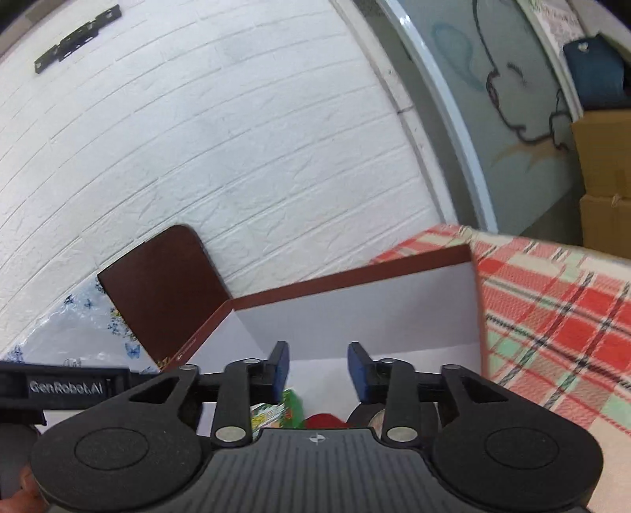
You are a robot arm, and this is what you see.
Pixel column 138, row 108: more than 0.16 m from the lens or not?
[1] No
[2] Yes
2
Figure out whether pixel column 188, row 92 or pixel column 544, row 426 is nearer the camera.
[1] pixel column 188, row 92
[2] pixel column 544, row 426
2
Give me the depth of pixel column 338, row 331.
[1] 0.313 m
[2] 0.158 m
1
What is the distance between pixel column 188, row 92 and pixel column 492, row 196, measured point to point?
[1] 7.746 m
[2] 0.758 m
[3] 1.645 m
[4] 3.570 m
2
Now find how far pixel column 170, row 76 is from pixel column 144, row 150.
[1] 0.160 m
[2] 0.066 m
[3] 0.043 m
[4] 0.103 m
1
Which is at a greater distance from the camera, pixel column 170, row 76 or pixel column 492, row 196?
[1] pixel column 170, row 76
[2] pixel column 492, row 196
2
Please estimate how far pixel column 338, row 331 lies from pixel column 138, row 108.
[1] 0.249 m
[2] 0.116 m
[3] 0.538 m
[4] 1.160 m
3
